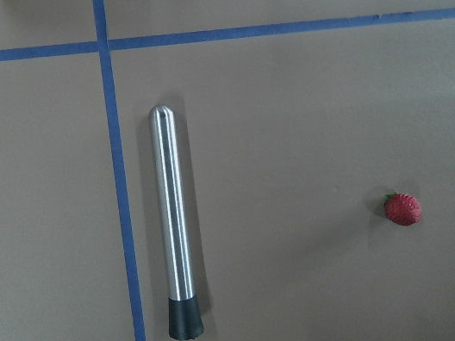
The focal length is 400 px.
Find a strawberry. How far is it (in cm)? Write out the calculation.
Pixel: (402, 207)
Endpoints: (402, 194), (402, 225)
Apparent span = 225 - 194 = 31 px
Real span ≈ 2.9 cm
Distance from the camera = focal length * real span / apparent span = 400 * 2.9 / 31 = 37.4 cm
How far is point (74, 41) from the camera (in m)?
0.357
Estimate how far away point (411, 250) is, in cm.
40.3
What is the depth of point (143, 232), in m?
0.371
